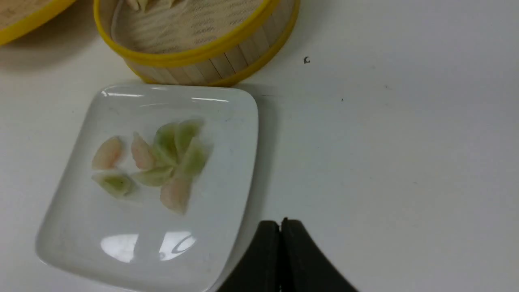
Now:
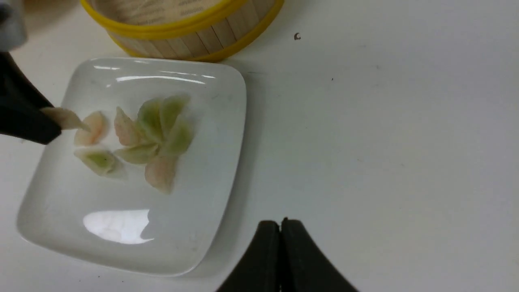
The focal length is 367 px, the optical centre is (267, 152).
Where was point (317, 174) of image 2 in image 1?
[329, 193]
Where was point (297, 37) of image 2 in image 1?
[306, 61]
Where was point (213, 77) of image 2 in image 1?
[226, 101]
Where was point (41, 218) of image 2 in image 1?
[60, 241]
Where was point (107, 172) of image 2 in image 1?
[123, 194]
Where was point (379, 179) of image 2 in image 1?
[392, 197]
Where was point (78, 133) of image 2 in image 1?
[95, 157]
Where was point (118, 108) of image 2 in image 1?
[135, 132]
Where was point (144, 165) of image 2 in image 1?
[159, 187]
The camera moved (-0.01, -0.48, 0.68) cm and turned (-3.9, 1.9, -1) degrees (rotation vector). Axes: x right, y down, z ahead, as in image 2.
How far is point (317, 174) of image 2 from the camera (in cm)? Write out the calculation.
In image 1: (329, 193)
Lens distortion: small
With the camera's turn undone = (329, 193) rotated by (3.9, -1.9, 1) degrees = (316, 169)
Parallax in y = 169 - 174 = -5 px, too small to triangulate
Depth by eye ≈ 37.0 cm
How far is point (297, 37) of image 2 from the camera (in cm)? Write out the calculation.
In image 1: (306, 61)
Lens distortion: small
With the camera's turn undone = (306, 61) rotated by (3.9, -1.9, 1) degrees = (296, 35)
Parallax in y = 35 - 37 = -2 px, too small to triangulate
Depth by eye ≈ 42.9 cm
